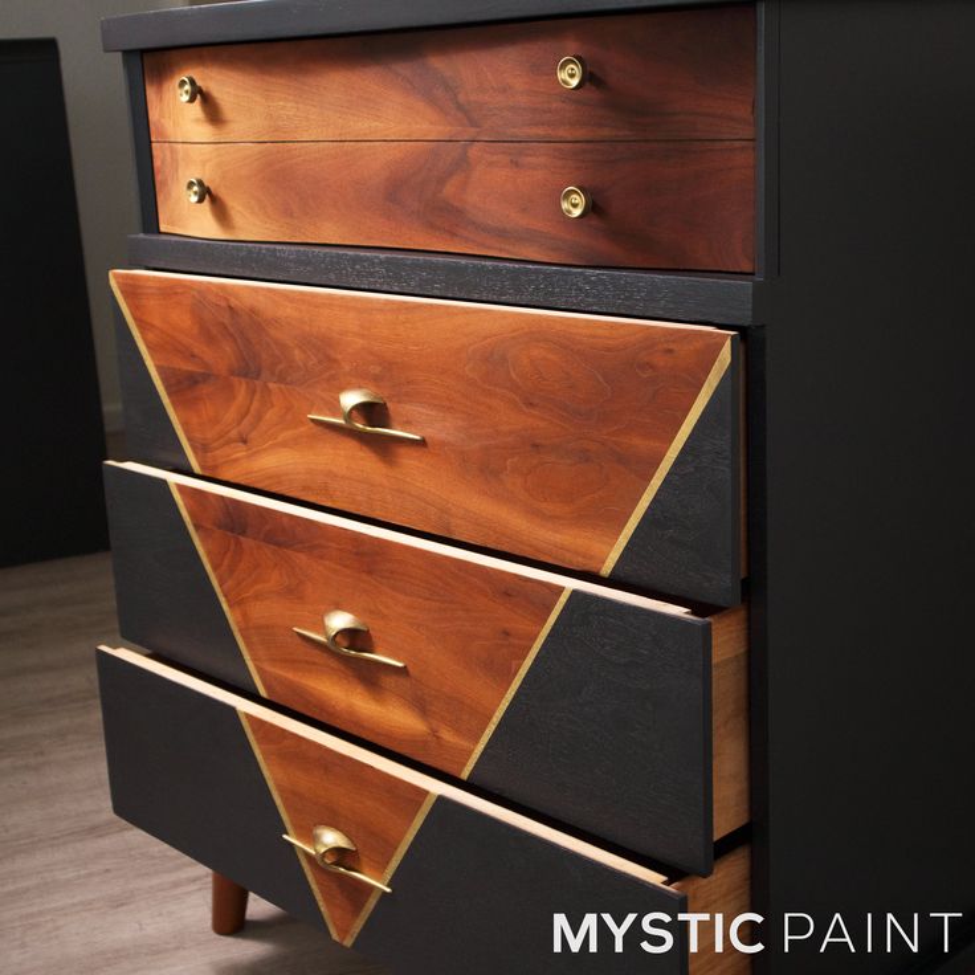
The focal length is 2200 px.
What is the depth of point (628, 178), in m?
2.398
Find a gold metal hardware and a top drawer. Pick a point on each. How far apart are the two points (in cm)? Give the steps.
Gold metal hardware: pixel (354, 424), depth ≈ 270.1 cm
Top drawer: pixel (473, 139), depth ≈ 254.2 cm
Gap across the image ≈ 35.6 cm
Depth gap = 270.1 - 254.2 = 15.9 cm
Distance = sqrt(gap across the image^2 + depth gap^2) = sqrt(35.6^2 + 15.9^2) = 39.0 cm
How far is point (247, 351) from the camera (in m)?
2.862
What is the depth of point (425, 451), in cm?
263.4
